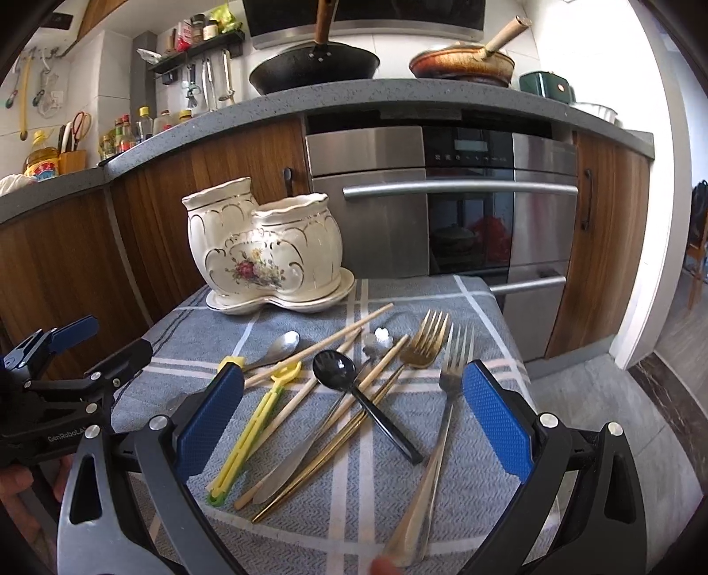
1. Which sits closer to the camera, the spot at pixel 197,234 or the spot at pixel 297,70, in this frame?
the spot at pixel 197,234
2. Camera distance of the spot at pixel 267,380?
0.211 m
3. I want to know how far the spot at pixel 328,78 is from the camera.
0.507 m
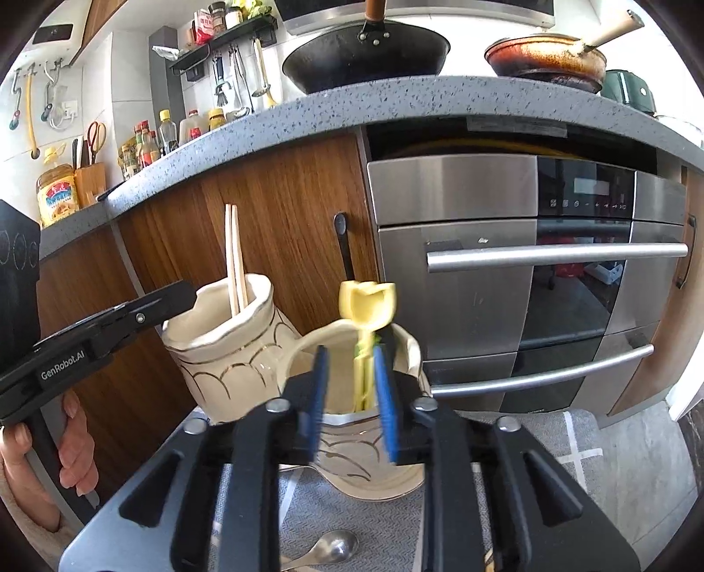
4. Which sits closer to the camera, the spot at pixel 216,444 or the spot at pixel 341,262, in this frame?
the spot at pixel 216,444
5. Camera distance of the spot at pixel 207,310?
0.186 m
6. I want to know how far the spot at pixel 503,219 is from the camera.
0.272 m
